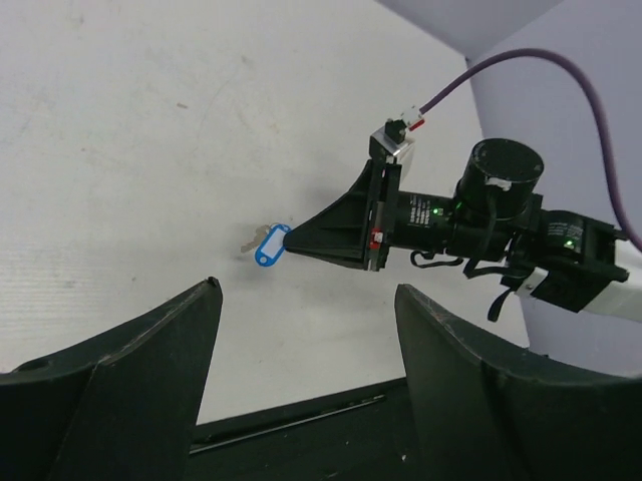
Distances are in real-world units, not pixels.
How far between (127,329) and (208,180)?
370 mm

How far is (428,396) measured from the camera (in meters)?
0.10

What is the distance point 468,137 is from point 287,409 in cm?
71.3

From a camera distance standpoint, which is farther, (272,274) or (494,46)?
(494,46)

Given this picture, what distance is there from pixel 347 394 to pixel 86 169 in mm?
384

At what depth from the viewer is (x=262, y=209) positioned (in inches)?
19.00

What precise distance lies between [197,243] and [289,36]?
0.37 meters

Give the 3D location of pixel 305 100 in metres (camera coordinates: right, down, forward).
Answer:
(-0.020, -0.212, 0.578)

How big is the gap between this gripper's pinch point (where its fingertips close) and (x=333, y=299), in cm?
37.3

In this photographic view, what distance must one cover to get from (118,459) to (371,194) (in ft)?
1.06

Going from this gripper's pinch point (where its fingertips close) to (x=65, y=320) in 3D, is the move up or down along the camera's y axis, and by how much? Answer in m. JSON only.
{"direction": "down", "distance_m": 0.046}

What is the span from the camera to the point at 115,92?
1.326ft

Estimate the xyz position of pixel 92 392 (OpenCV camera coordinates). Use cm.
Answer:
(-3.9, 2.6, 6.8)

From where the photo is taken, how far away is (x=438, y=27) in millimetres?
886

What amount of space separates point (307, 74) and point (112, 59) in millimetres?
279

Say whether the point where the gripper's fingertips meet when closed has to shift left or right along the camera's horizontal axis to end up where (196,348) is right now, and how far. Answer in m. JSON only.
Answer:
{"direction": "left", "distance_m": 0.033}

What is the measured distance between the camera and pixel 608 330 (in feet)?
2.45

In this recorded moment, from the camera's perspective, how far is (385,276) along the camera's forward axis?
593 mm

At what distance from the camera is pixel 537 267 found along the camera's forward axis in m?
0.34

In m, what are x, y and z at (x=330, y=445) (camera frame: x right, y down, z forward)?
(0.014, 0.235, 0.460)

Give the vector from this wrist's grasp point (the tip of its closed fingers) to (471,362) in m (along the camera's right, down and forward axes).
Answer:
(0.035, 0.006, -0.074)

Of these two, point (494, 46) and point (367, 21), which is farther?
point (494, 46)

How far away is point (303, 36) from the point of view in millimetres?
612

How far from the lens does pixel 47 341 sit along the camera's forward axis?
31.8 centimetres

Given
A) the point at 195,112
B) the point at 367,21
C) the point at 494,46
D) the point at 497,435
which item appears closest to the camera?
the point at 497,435

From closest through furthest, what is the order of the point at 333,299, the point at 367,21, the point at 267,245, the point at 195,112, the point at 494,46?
the point at 267,245, the point at 195,112, the point at 333,299, the point at 367,21, the point at 494,46

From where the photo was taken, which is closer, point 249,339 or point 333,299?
point 249,339
